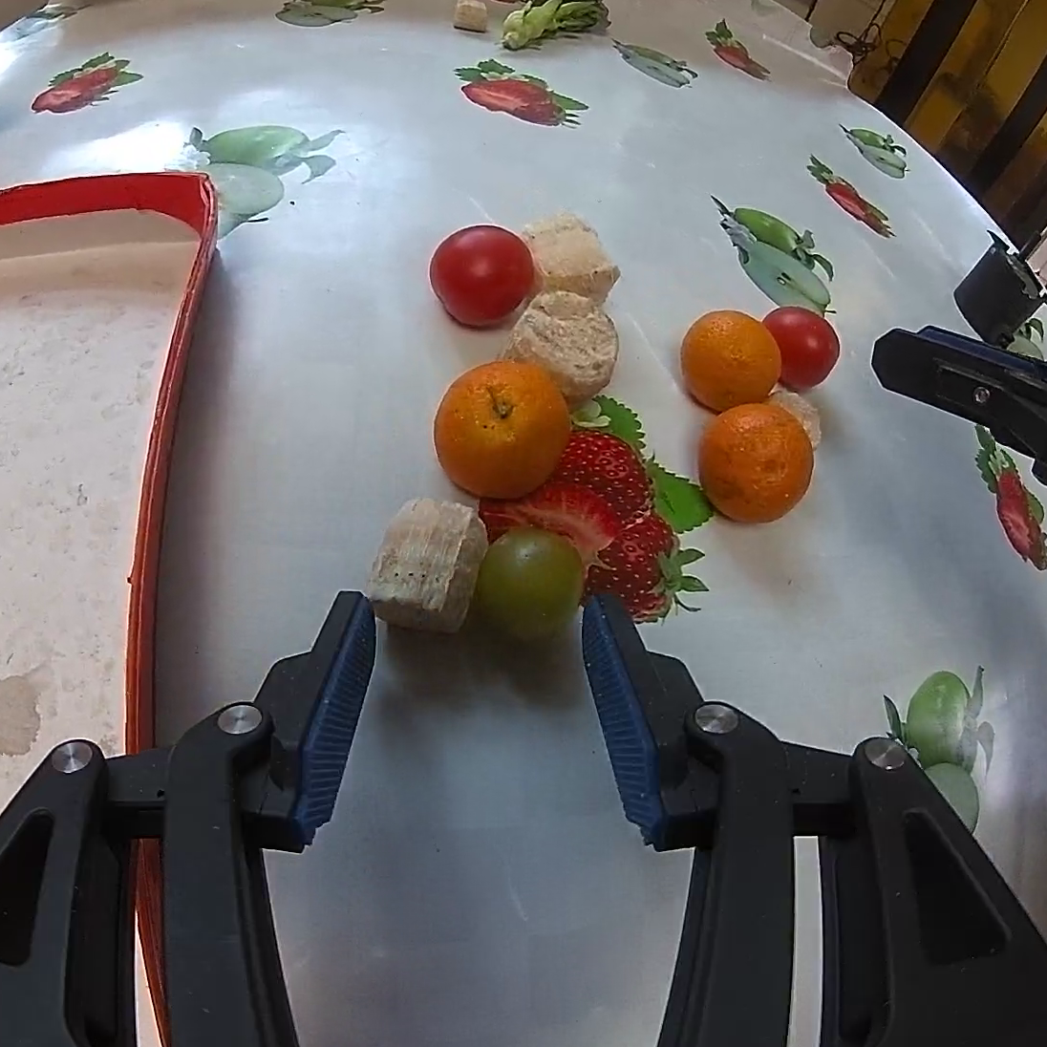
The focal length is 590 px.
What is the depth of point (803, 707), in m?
0.146
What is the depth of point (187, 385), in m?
0.160
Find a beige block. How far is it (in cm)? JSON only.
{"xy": [428, 565], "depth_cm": 12.5}
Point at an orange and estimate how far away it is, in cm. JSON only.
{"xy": [502, 428], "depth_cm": 14.1}
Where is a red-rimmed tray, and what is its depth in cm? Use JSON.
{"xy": [178, 364], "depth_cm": 13.4}
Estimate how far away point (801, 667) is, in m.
0.152
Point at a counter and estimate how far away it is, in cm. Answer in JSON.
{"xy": [507, 832], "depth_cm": 11.7}
